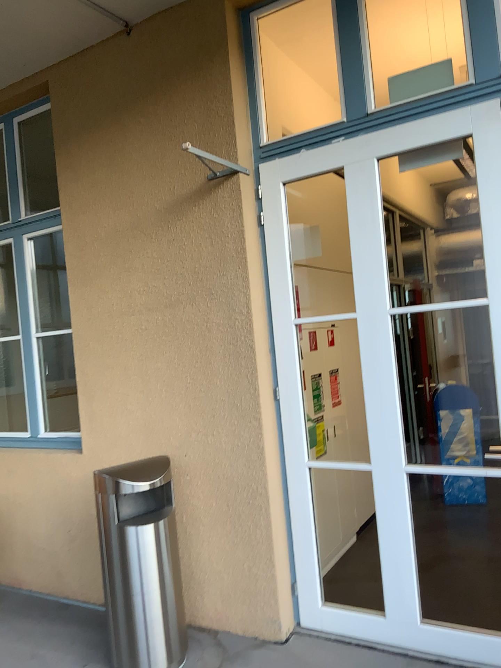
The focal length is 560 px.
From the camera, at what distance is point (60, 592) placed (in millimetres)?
3789

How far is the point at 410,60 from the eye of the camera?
3805mm

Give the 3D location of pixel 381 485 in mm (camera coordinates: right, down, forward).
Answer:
(663, 800, 2797)

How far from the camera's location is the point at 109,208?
3480 mm

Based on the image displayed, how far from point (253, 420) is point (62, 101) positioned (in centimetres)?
246

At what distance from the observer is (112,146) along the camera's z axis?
3461mm

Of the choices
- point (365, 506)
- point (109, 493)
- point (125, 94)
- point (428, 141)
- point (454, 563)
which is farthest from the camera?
point (365, 506)

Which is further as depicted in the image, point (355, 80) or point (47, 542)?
point (47, 542)

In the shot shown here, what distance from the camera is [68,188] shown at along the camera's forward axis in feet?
12.0

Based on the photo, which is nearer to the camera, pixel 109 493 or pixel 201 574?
pixel 109 493

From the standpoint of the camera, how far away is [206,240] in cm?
313

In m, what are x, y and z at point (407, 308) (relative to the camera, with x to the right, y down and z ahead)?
(0.77, -0.09, 2.72)

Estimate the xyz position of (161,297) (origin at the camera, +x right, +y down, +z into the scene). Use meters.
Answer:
(-0.52, -0.17, 3.30)

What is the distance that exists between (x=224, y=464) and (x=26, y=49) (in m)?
2.79

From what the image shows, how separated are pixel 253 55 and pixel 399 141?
103 centimetres

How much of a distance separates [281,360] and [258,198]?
0.92 meters

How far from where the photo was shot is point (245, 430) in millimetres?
3029

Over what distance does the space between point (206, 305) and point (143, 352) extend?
55cm

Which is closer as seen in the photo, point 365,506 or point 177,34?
point 177,34

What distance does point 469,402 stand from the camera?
4.99 meters

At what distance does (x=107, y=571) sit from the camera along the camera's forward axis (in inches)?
108

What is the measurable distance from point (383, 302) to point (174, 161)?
145cm

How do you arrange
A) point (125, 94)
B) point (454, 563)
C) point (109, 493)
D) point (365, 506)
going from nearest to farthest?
point (109, 493)
point (125, 94)
point (454, 563)
point (365, 506)
